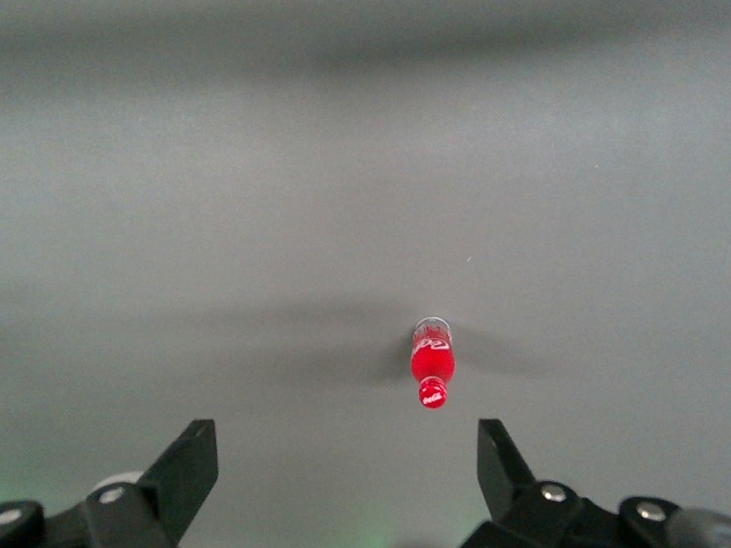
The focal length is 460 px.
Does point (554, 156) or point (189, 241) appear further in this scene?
point (189, 241)

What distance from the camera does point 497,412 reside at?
65.7 centimetres

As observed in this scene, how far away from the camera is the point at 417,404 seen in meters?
0.670

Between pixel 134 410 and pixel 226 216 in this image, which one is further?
pixel 134 410

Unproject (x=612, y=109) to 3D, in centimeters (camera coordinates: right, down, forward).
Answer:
(29.5, -19.8, 54.6)

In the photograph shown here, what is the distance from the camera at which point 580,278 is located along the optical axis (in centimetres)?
59.1

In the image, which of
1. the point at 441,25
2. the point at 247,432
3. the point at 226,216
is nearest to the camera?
the point at 441,25

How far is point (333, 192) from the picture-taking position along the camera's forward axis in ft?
1.962

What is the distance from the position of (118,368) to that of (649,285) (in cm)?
74.6

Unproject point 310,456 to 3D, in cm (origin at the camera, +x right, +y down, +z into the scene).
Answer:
(-8.3, 27.3, 69.0)

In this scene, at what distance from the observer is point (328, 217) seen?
606mm

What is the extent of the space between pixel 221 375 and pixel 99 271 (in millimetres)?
223

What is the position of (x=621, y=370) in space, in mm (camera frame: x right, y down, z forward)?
(343, 130, 613)

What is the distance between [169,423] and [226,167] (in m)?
0.409

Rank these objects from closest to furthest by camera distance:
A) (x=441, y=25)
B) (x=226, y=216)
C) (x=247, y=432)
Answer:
(x=441, y=25) < (x=226, y=216) < (x=247, y=432)

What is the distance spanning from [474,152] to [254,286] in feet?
1.119

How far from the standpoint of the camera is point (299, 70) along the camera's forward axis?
22.44 inches

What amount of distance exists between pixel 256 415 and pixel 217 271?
0.222 m

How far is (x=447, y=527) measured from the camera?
711 mm

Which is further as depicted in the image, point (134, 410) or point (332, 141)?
point (134, 410)

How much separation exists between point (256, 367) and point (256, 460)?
15.6cm

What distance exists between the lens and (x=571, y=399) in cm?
62.8

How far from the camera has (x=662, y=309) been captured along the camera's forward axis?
59.1cm
